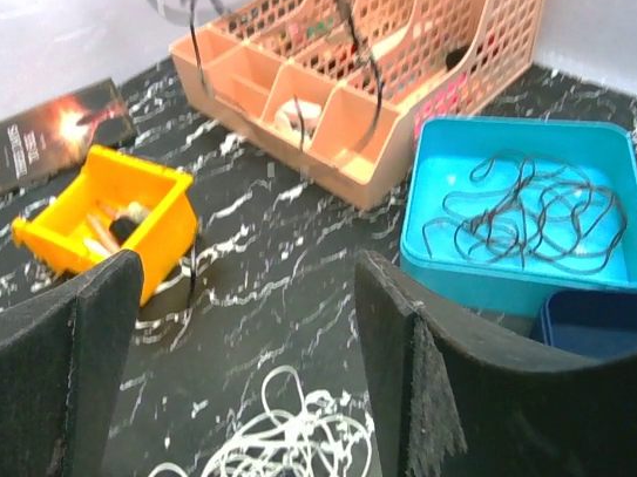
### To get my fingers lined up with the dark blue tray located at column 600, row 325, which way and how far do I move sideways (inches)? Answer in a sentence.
The TCP must translate sideways to align with the dark blue tray located at column 600, row 325, by 10.4 in right.

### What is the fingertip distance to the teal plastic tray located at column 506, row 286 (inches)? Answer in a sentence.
The separation between the fingertips and the teal plastic tray located at column 506, row 286 measures 12.4 in.

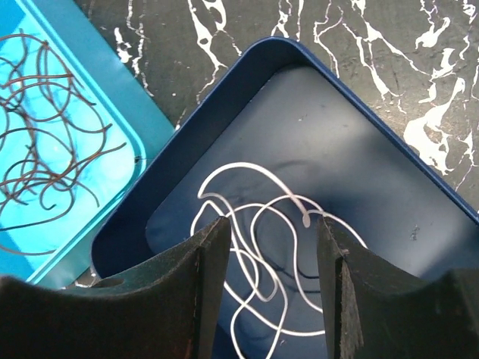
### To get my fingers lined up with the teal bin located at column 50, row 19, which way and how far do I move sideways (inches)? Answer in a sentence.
The TCP must translate sideways to align with the teal bin, by 5.5 in left.

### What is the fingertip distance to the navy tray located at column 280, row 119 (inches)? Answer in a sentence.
The separation between the fingertips and the navy tray measures 3.8 in.

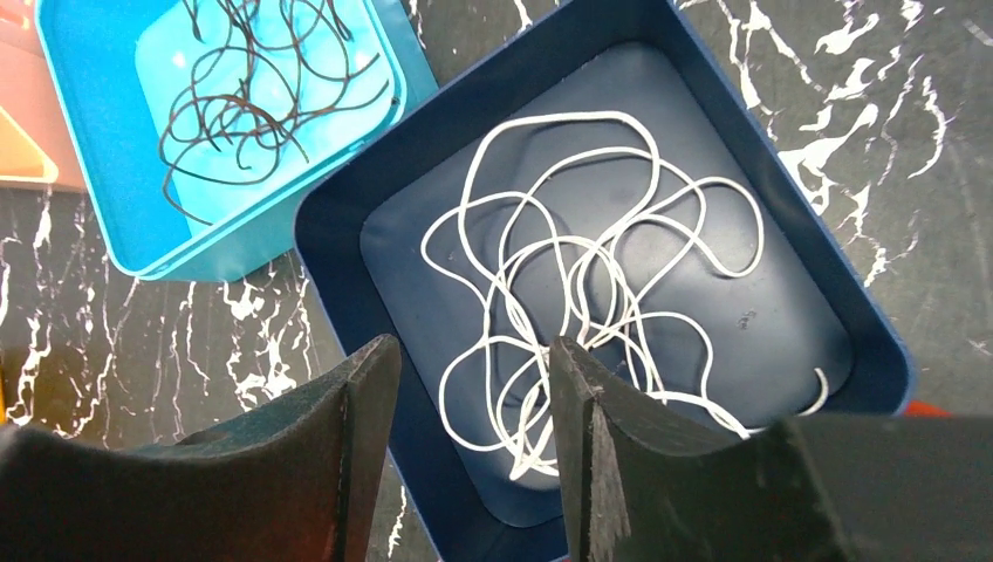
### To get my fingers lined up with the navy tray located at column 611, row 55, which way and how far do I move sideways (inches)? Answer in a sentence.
The TCP must translate sideways to align with the navy tray, by 2.5 in right.

